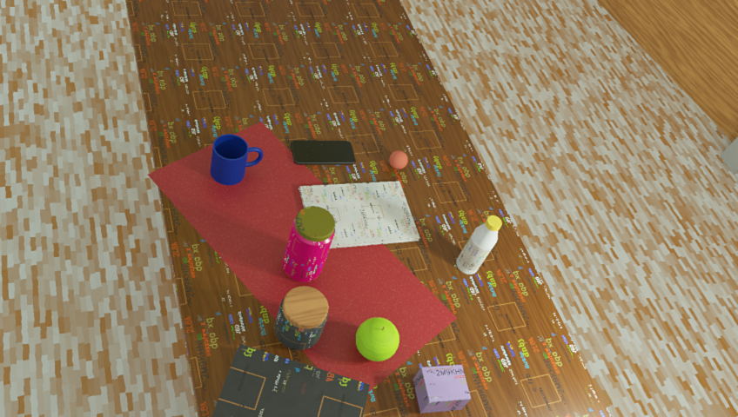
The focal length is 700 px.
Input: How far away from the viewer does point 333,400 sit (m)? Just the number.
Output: 1.22
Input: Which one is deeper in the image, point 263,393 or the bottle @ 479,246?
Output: bottle @ 479,246
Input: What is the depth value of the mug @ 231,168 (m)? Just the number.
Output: 1.44
